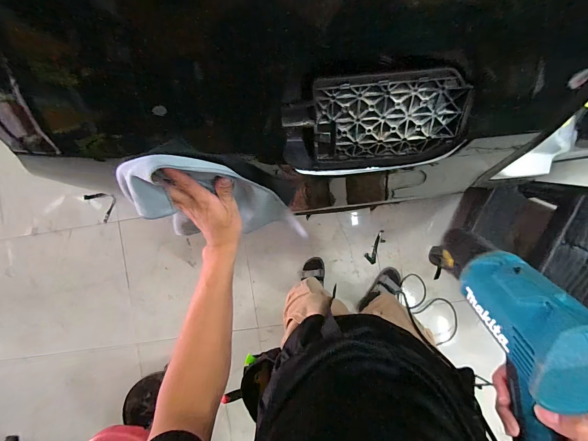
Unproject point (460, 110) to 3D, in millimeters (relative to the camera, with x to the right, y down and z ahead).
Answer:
(164, -108, 281)

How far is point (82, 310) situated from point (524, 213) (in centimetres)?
206.7

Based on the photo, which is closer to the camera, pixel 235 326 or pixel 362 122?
pixel 362 122

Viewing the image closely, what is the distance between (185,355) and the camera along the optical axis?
35.6 cm

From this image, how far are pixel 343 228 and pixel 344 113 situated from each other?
105.1 centimetres

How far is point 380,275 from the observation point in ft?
4.301

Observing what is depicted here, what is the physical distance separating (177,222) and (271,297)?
0.926m

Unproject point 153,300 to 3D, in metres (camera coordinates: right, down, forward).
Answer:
(-0.688, 0.392, 1.405)

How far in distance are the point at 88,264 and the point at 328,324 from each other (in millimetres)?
1476

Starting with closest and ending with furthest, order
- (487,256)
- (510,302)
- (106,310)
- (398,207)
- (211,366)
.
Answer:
(510,302) < (487,256) < (211,366) < (398,207) < (106,310)

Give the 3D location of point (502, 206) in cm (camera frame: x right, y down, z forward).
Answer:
(79.7, -5.2, 109.5)

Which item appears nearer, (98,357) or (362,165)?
(362,165)

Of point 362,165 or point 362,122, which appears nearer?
point 362,122

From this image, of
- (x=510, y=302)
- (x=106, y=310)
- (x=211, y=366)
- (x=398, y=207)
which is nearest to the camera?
(x=510, y=302)

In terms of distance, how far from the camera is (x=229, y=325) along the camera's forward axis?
1.303 ft

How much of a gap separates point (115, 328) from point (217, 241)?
1.398 m

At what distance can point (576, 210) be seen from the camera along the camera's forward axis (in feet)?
2.919

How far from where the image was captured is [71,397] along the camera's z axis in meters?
1.465

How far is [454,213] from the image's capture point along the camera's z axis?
1241 mm

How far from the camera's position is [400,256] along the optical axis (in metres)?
1.311

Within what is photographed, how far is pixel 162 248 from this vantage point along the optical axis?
1.423 metres

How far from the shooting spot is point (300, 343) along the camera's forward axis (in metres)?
0.487

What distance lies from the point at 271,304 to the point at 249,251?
270mm
